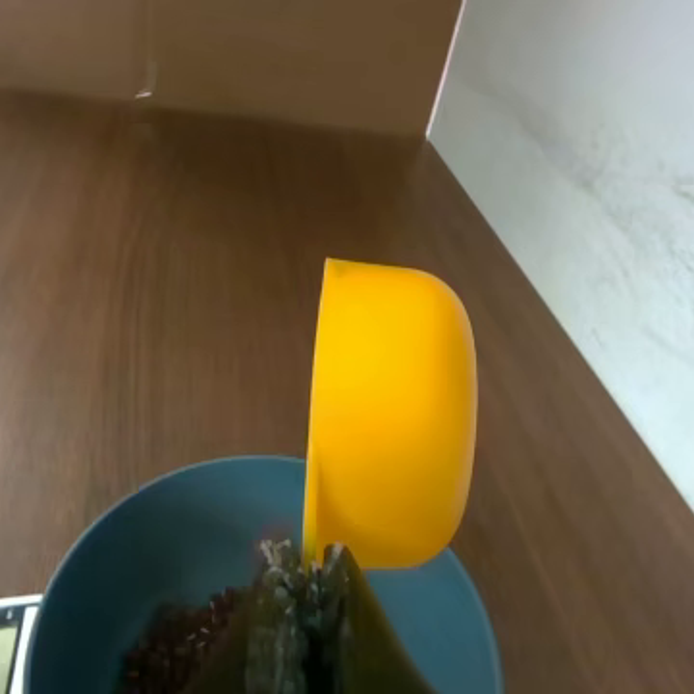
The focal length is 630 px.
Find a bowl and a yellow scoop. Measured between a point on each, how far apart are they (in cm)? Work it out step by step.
Bowl: pixel (162, 550), depth ≈ 28.1 cm
Yellow scoop: pixel (394, 382), depth ≈ 11.2 cm
Offset in the image plane ≈ 12.0 cm
Depth offset = 28.1 − 11.2 = 16.9 cm
Distance = √(offset in the image plane² + depth offset²) = √(12.0² + 16.9²) = 20.7 cm
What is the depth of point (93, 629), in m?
0.247
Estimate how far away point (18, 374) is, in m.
0.440
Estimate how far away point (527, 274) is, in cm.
68.7
